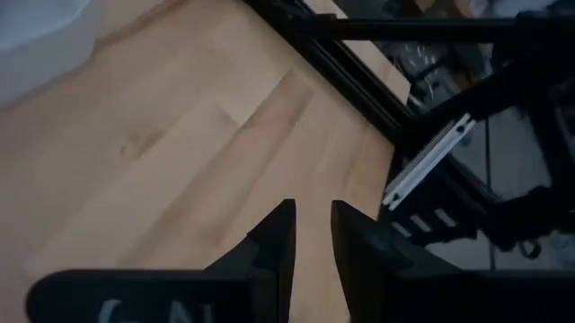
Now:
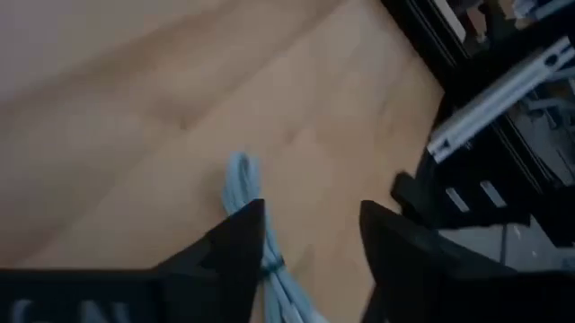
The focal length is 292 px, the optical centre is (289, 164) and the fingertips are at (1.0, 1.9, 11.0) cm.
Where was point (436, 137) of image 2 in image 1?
[389, 191]
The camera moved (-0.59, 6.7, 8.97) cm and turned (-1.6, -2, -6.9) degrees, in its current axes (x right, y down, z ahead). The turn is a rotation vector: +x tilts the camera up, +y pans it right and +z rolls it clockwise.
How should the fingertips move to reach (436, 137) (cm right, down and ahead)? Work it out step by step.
Match in image 1: (389, 191)
Lens distortion: small
Without the rotation = (389, 191) rotated by (1.6, 2, 6.9) degrees = (397, 196)
Shift in y = 196 - 137 = 59 px
Pixels from centre = 196 - 164 = 32 px
Depth = (focal length * move down - pixels from centre * move ahead) / shift = (292 * 6.7 - 32 * 8.97) / 59 = (1956.4 - 287.04) / 59 = 1669.36 / 59 = 28.3 cm
Right of the camera = (x - centre x) * depth / focal length = (436 - 289) * 28.3 / 292 = 14.2 cm
Down from the camera = (y - centre y) * depth / focal length = (137 - 164) * 28.3 / 292 = -2.6 cm
From the fingertips = (right, down, depth) - fingertips = (14.2, -2.6, 28.3) - (1.0, 1.9, 11.0) = (13.2, -4.5, 17.3) cm
Between the fingers? no
